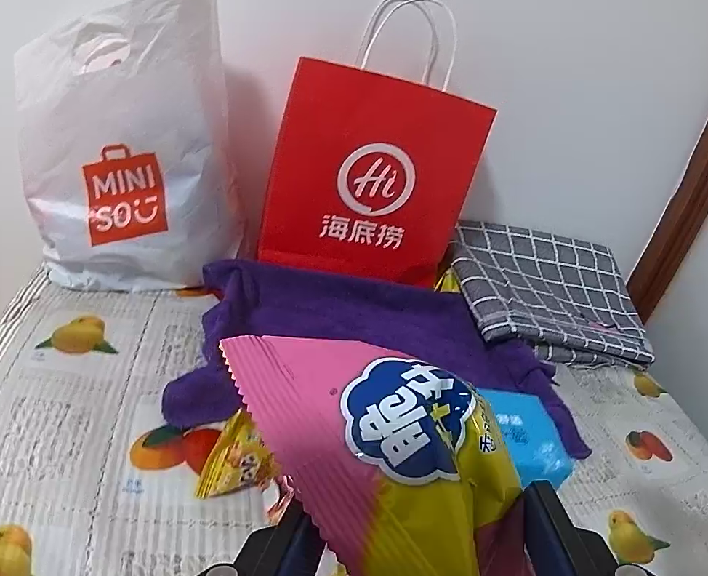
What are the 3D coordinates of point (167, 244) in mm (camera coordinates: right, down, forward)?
(-196, -52, 441)

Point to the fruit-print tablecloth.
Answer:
(33, 453)

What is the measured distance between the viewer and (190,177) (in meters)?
0.42

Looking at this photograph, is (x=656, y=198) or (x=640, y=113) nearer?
(x=640, y=113)

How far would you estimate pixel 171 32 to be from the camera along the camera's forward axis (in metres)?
0.32

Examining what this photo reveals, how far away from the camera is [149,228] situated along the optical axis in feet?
1.40

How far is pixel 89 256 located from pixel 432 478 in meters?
0.46

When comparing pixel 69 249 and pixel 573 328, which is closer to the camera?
pixel 69 249

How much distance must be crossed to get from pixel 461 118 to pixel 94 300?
442mm

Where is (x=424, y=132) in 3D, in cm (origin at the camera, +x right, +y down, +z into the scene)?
(7.0, -17.2, 46.4)

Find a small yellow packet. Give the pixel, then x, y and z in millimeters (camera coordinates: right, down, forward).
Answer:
(232,458), at (-79, 103, 261)

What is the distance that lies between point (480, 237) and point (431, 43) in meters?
0.29

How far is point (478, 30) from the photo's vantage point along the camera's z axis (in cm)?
50.3

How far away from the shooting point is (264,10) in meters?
0.46

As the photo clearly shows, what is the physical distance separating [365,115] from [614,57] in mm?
415

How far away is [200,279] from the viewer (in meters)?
0.49

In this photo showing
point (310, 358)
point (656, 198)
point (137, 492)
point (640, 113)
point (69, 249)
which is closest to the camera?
point (310, 358)

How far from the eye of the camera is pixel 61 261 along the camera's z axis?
42.8 cm

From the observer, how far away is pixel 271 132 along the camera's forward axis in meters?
0.54
